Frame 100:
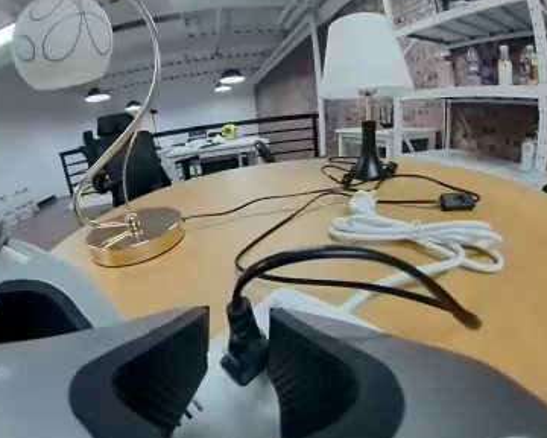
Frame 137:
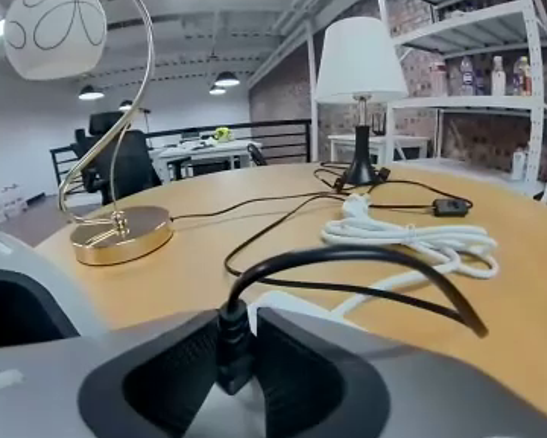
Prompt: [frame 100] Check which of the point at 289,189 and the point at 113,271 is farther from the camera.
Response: point at 289,189

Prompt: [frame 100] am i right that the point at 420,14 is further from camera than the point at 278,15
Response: No

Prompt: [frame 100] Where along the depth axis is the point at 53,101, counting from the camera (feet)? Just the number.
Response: 9.6

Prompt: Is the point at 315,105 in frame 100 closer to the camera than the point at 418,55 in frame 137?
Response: No

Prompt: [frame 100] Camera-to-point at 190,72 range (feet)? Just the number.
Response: 13.1

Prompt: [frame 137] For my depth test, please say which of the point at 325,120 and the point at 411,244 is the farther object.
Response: point at 325,120

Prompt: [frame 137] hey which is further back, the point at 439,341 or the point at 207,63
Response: point at 207,63

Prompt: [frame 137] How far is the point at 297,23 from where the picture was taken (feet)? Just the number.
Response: 8.6

